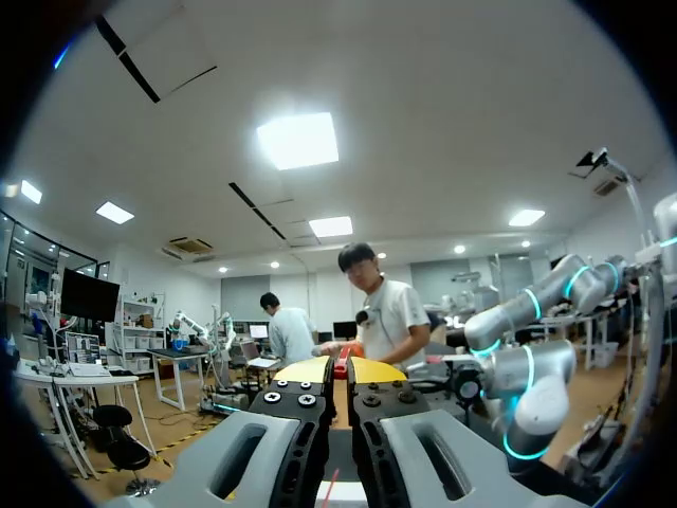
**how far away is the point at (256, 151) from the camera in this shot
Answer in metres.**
1.72 m

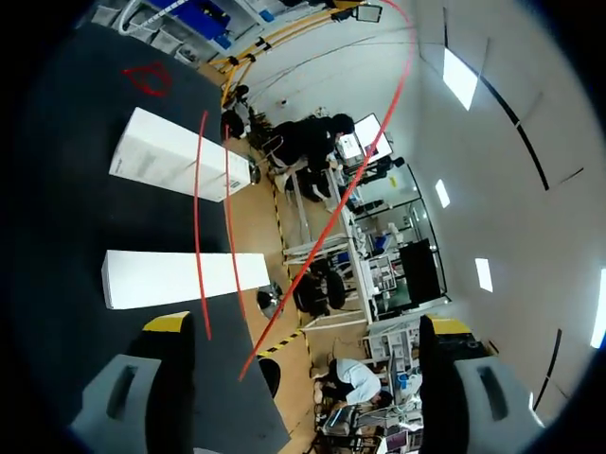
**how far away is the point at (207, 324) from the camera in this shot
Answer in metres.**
0.22 m

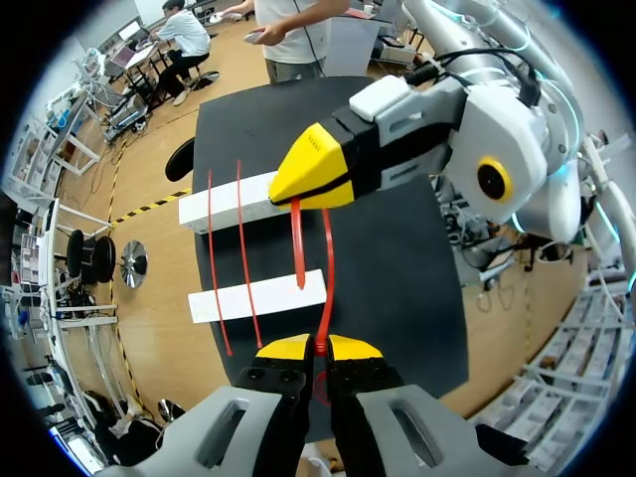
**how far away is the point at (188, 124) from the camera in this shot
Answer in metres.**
1.40 m

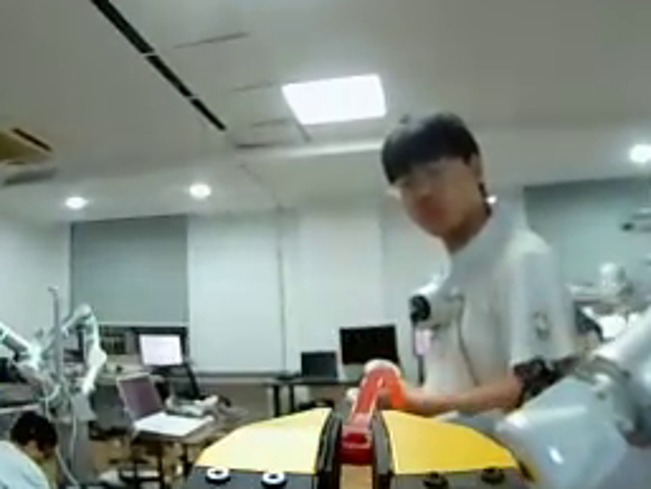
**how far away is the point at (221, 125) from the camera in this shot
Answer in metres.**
3.73 m

